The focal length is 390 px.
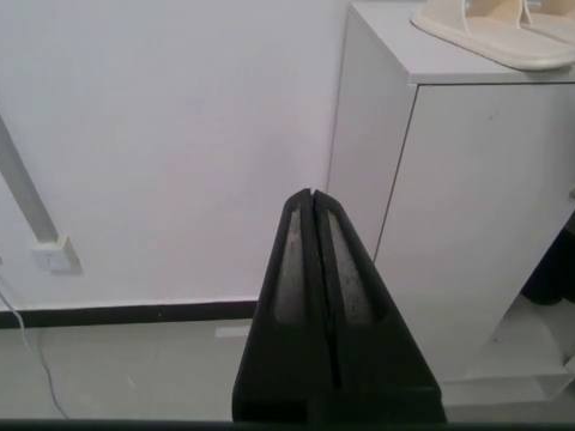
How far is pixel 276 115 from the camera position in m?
0.730

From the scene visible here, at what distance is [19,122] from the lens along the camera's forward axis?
2.250 ft

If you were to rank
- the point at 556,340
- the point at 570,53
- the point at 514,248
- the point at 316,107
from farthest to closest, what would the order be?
the point at 556,340 → the point at 316,107 → the point at 514,248 → the point at 570,53

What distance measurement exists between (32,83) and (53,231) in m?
0.327

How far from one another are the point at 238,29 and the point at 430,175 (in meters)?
0.397

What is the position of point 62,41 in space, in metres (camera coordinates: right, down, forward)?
(-0.360, -0.279, 0.617)

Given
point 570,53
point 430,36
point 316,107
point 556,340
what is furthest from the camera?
point 556,340

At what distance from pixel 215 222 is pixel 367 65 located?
484mm

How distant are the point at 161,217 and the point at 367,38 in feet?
1.813

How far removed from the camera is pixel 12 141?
0.704 meters

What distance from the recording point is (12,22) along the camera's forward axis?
59.4 cm

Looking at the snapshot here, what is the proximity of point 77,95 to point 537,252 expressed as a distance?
798 mm

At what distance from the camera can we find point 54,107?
2.220 ft

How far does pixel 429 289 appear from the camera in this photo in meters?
0.639

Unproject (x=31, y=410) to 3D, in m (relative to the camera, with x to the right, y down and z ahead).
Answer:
(-0.585, 0.446, 0.865)

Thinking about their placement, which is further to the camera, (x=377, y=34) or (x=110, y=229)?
(x=110, y=229)

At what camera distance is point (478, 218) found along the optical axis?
0.539 m

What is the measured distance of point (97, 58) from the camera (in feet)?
2.095

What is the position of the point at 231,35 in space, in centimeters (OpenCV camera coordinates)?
(-9.2, -29.8, 64.6)

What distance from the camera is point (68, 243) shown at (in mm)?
853

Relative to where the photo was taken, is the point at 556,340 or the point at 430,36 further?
the point at 556,340

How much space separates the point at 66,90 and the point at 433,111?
0.596 meters

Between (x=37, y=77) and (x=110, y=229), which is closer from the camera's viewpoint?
(x=37, y=77)
